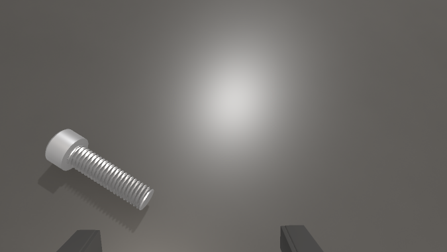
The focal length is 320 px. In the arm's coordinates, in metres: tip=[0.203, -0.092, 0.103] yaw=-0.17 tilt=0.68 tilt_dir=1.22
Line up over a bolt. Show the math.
Bolt: pixel (96, 168)
Where the gripper would land if it went straight down: (188, 244)
Offset right in the picture: about -0.045 m
Offset up in the picture: about 0.033 m
Picture right, in the arm's axes = (cos(yaw), sin(yaw)) = (cos(-0.17), sin(-0.17)) = (0.986, -0.169)
Picture up, in the arm's axes = (-sin(yaw), cos(yaw)) = (0.169, 0.986)
Move = offset right * picture right + offset up * picture up = -0.045 * (0.986, -0.169) + 0.033 * (0.169, 0.986) = (-0.039, 0.040) m
Goal = tip + move = (0.203, -0.092) + (-0.039, 0.040) = (0.164, -0.052) m
Distance to move = sqrt((-0.039)^2 + 0.040^2) = 0.056 m
Lined up already (within 0.02 m)? 0.056 >= 0.02, so no
